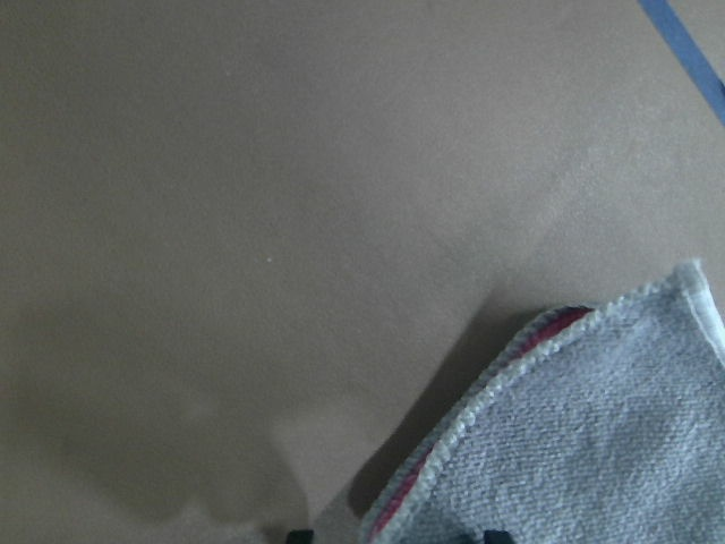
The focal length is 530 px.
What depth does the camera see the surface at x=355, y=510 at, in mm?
162
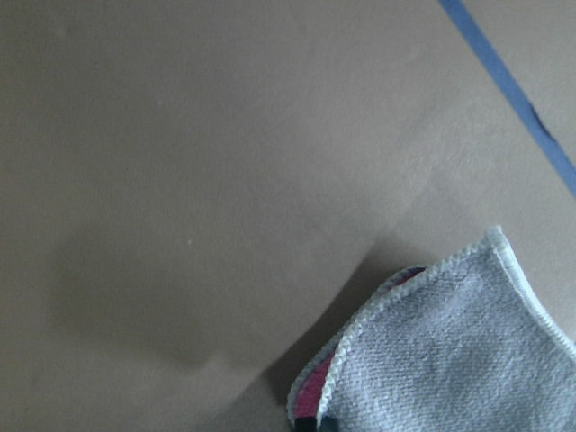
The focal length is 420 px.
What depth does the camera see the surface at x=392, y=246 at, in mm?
190
